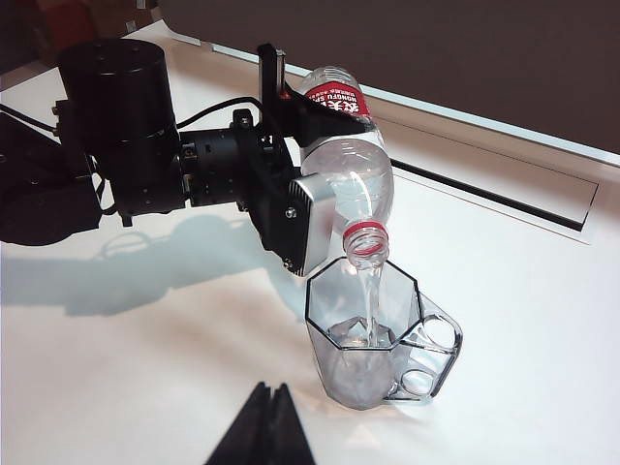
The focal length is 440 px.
### Estimate depth: point column 270, row 41. Answer in mm. No need to be exact. Answer in JSON.
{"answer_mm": 731}

### Point column 460, row 154 is how far from the camera (mm)? No need to be exact. Answer in JSON.
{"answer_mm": 582}

### Work out how far point column 2, row 367 is from the camera's viewpoint. Answer in mm. No need to be exact. Answer in JSON.
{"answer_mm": 386}

### Say the depth of point column 591, row 176. Answer in mm. No need to be exact. Answer in JSON.
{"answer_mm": 539}

### Measure how far point column 75, row 446 and point column 513, row 251 are from each other. Answer in mm. No need to be exact. Answer in JSON.
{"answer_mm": 433}

### How far off is point column 575, row 336 from whoever took this picture (mm)? No need to be exact. Answer in JSON.
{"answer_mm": 388}

### Of point column 513, row 251 and point column 75, row 446, which lies nearer to the camera? Answer in JSON.
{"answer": "point column 75, row 446"}

